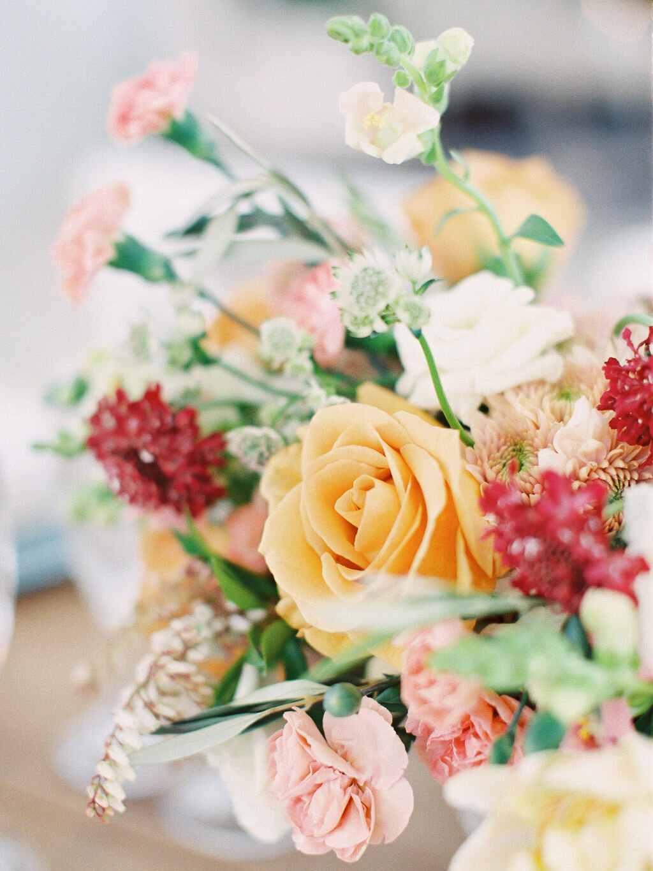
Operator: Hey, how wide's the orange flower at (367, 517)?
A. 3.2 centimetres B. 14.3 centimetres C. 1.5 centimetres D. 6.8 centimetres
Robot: D.
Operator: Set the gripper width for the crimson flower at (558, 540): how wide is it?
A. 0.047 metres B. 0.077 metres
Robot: A.
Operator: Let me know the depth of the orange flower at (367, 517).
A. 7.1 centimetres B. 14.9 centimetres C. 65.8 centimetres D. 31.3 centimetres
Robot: D.
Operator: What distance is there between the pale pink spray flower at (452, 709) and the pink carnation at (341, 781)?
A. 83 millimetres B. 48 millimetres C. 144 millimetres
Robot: B.
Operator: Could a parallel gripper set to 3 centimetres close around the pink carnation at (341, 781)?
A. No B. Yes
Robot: A.
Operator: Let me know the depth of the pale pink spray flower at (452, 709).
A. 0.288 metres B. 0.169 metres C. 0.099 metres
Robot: A.
